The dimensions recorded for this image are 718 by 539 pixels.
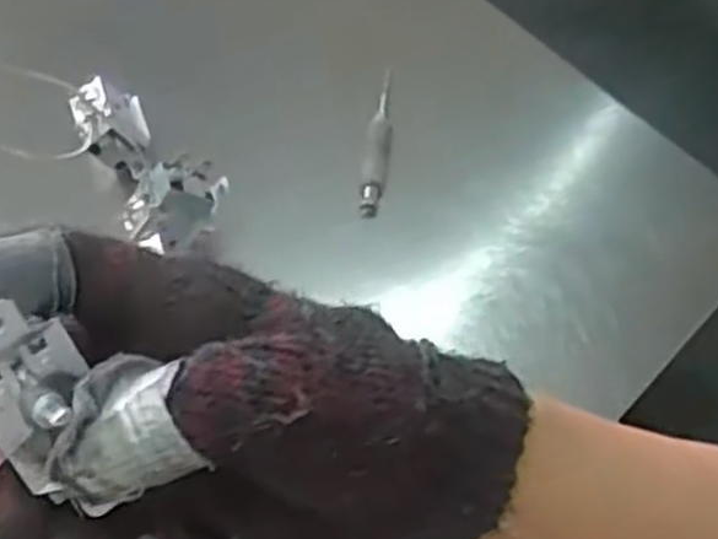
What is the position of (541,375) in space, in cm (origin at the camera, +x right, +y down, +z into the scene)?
(9.9, 5.7, 54.2)

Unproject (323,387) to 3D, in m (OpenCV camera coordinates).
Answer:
(-0.009, 0.029, 0.247)

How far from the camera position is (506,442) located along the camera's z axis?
0.938ft

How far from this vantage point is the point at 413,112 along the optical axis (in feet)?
2.059

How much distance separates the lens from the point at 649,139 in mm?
593

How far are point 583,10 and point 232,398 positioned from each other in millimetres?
870

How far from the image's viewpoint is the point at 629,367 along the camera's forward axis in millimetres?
535

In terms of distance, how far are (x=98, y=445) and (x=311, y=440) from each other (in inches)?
2.11

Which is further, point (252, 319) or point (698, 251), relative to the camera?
point (698, 251)

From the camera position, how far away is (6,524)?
261mm

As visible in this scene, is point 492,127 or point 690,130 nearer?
point 492,127

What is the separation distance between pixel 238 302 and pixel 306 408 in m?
0.040

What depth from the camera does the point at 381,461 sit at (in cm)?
25.3

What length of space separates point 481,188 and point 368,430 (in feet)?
1.273

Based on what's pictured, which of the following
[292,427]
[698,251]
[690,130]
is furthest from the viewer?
[690,130]

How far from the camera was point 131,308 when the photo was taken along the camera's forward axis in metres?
0.266

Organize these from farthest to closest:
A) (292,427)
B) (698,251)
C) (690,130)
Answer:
1. (690,130)
2. (698,251)
3. (292,427)

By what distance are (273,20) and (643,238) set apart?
0.262 m

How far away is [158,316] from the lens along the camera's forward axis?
26.4 cm

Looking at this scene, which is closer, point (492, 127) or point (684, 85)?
point (492, 127)

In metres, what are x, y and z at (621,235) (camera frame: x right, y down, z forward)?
(0.149, -0.020, 0.567)

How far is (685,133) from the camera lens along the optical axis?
0.949 metres

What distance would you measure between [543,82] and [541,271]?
12.7cm
